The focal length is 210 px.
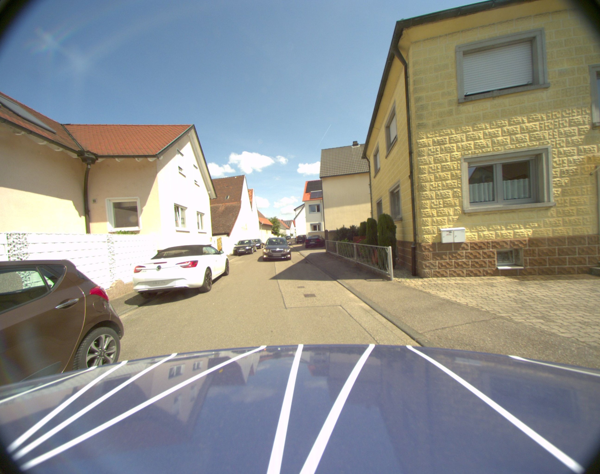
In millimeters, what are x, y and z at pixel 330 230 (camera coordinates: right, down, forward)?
(2678, -837, 19054)

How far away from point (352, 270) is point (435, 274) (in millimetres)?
3456

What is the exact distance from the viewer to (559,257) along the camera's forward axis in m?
5.09

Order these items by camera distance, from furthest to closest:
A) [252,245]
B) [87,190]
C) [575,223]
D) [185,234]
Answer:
[252,245], [185,234], [87,190], [575,223]

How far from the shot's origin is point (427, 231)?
569 centimetres

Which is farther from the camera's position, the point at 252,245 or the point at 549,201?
the point at 252,245

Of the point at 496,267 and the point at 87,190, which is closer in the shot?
the point at 496,267

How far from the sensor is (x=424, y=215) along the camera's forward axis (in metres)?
5.67

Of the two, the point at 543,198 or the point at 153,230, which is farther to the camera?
the point at 153,230

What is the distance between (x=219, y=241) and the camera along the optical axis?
67.7 ft

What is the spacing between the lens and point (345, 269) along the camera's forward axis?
917 centimetres

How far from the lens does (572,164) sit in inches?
196

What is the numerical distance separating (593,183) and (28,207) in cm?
1553

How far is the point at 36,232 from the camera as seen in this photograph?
682cm

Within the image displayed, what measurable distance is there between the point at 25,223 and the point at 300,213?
39.6 meters

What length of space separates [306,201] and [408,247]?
2569 cm

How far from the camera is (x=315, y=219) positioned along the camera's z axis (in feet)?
105

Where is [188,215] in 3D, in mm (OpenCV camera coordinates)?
(-6511, -1353, 12161)

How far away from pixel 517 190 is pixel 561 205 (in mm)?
884

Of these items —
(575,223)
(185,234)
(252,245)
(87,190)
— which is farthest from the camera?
(252,245)

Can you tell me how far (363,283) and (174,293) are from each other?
5.33 m

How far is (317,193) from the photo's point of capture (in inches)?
1289

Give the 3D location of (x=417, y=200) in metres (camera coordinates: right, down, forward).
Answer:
(3.25, -1.08, 5.87)
